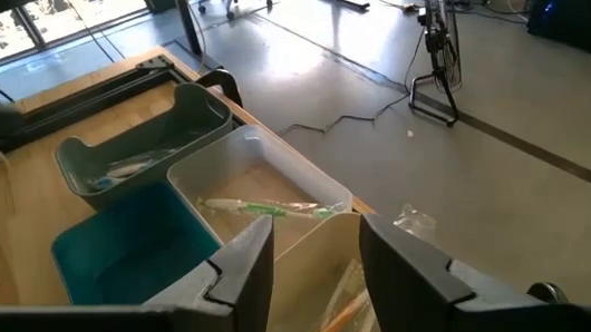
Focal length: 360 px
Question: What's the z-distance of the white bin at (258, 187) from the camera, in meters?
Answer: Looks like 0.457 m.

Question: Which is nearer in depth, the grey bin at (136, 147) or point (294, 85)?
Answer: the grey bin at (136, 147)

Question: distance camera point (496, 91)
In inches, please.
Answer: Point (496, 91) sits about 77.9 in away.

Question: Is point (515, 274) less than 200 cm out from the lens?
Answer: yes

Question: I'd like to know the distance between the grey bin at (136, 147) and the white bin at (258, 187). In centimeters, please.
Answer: I get 19.7 cm.

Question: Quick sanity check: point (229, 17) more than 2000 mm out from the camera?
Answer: yes

